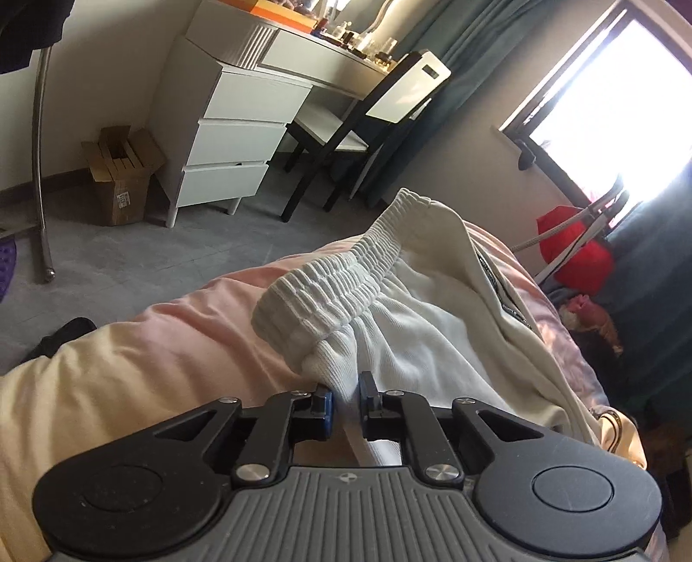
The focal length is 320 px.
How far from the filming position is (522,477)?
53 mm

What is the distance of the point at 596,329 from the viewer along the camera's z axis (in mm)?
1127

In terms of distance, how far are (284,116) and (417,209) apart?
794 millimetres

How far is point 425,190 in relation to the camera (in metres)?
1.737

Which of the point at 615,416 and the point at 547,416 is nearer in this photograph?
the point at 547,416

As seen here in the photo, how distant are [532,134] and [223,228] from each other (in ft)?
5.398

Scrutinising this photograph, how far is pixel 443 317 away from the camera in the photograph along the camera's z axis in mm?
333

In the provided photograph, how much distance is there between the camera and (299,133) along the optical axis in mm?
1156

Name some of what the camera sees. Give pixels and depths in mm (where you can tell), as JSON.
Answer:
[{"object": "black-framed chair", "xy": [359, 126]}, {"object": "cardboard box", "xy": [121, 173], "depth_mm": 766}, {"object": "bright window", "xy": [614, 117]}, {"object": "elastic waistband", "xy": [342, 277]}]

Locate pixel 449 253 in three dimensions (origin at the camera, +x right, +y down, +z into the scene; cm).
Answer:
(12.3, -5.9, 38.4)

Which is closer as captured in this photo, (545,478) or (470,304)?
(545,478)

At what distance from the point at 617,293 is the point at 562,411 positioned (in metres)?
1.368

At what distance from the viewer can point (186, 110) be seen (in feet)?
2.443

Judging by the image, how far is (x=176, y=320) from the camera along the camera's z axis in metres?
0.222

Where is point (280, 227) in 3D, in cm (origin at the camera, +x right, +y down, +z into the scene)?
(-30.3, -31.2, 133.6)

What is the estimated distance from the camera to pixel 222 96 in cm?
70.4

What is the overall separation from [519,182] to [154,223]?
1.674 metres

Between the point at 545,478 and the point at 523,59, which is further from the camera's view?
the point at 523,59
